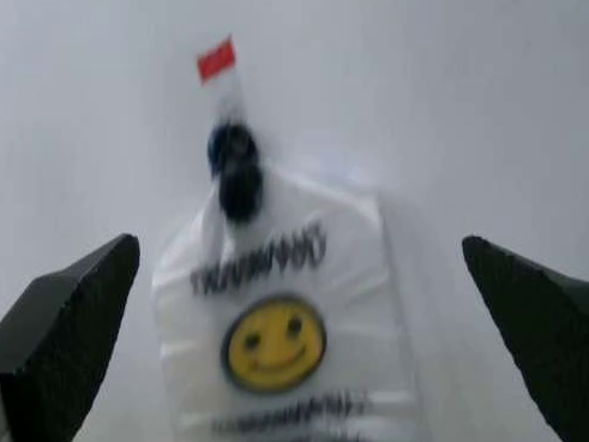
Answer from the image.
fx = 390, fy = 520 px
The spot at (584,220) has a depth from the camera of 0.425 metres.
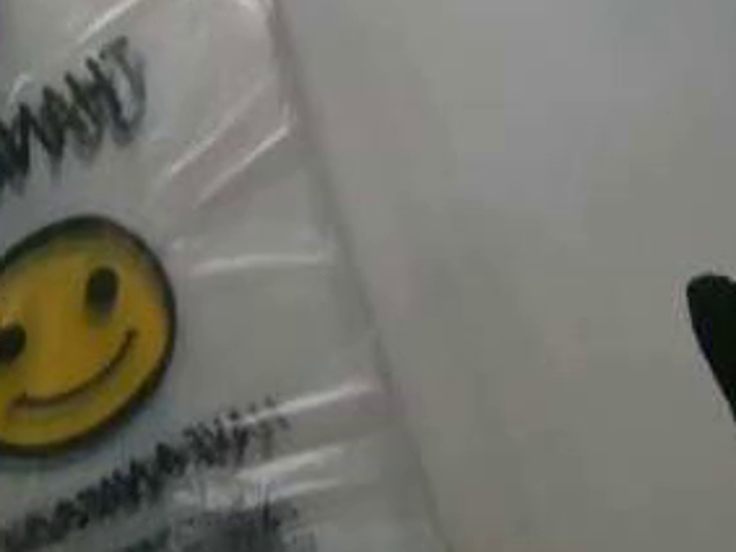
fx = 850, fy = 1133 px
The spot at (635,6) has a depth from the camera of 0.433 metres.
